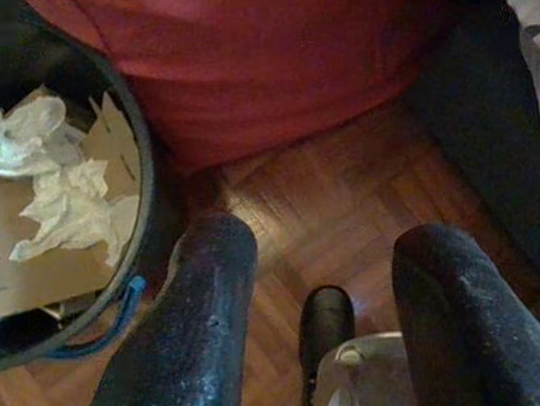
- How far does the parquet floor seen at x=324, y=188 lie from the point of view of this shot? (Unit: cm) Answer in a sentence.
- The parquet floor seen at x=324, y=188 has a depth from the camera of 65.1 cm.
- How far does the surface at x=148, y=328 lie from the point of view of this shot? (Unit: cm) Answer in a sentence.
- The surface at x=148, y=328 has a depth from the camera of 6.5 cm.
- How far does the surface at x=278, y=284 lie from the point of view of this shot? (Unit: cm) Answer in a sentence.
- The surface at x=278, y=284 has a depth from the camera of 64.2 cm.
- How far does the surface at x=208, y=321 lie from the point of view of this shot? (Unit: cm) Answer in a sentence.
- The surface at x=208, y=321 has a depth from the camera of 6.5 cm.
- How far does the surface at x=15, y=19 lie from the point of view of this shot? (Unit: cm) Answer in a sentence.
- The surface at x=15, y=19 has a depth from the camera of 41.0 cm.
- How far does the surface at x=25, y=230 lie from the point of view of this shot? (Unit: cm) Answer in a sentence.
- The surface at x=25, y=230 has a depth from the camera of 50.5 cm.
